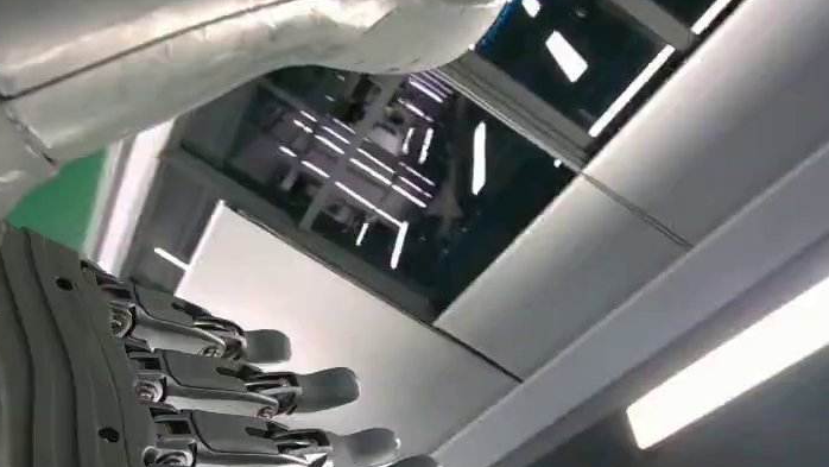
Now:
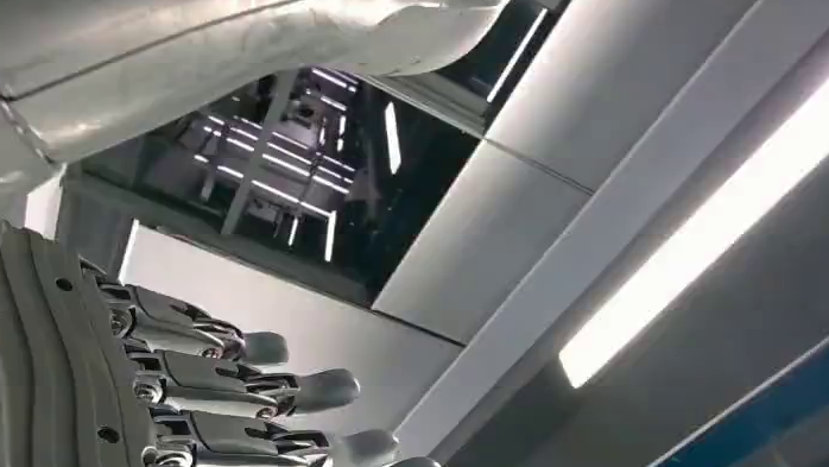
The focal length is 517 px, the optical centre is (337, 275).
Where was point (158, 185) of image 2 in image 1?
[245, 170]
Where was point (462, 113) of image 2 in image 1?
[562, 144]
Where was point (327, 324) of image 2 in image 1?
[385, 335]
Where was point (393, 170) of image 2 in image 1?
[475, 191]
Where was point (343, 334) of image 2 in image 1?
[399, 348]
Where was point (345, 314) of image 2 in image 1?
[405, 326]
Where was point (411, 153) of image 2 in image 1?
[497, 176]
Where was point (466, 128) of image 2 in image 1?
[563, 160]
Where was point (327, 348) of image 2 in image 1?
[379, 360]
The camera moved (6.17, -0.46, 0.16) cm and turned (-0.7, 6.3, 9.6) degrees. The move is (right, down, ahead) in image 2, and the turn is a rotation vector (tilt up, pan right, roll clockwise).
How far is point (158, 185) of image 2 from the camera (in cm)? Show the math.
Same point in image 1: (245, 170)
Lens distortion: small
Without the rotation = (245, 170) rotated by (0.7, -6.3, -9.6) degrees = (167, 183)
Shift in x = 167 − 158 = 9 px, too small to triangulate
Estimated depth ≈ 266.9 cm
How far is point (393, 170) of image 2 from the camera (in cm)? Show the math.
Same point in image 1: (475, 191)
Lens distortion: small
Without the rotation = (475, 191) rotated by (0.7, -6.3, -9.6) degrees = (400, 170)
Shift in x = 400 − 393 = 7 px, too small to triangulate
Estimated depth ≈ 256.9 cm
